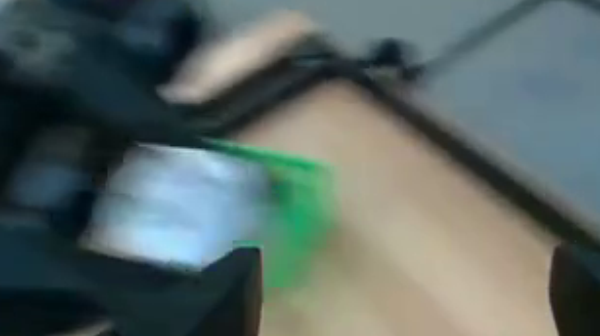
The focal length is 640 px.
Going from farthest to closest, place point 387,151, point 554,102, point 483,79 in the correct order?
point 483,79, point 554,102, point 387,151

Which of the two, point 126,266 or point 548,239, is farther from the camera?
point 548,239

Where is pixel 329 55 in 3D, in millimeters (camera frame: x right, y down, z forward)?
(35, -128, 722)

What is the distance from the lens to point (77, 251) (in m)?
0.183

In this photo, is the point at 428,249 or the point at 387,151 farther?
the point at 387,151

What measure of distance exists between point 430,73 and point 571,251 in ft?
6.635

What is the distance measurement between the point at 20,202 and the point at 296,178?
0.359m

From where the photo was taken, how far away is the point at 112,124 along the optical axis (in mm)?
204

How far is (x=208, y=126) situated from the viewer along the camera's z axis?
0.709m

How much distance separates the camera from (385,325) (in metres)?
0.473

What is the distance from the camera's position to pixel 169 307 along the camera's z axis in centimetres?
8.3

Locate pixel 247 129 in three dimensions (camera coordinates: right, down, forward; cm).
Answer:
(-5.6, -4.2, 70.4)

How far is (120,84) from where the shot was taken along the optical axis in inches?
8.03

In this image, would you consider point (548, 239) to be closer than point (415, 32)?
Yes

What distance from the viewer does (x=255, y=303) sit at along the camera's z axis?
102 mm

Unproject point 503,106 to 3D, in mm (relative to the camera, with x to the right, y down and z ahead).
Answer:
(604, -183, 1837)

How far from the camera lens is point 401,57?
68.7 centimetres

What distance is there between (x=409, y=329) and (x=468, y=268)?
67 mm

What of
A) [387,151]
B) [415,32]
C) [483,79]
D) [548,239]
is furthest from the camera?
[415,32]

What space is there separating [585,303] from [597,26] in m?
2.140

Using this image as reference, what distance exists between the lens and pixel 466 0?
2.317 meters

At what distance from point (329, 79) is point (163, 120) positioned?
53.6 centimetres

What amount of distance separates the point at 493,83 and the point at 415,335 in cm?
160.4
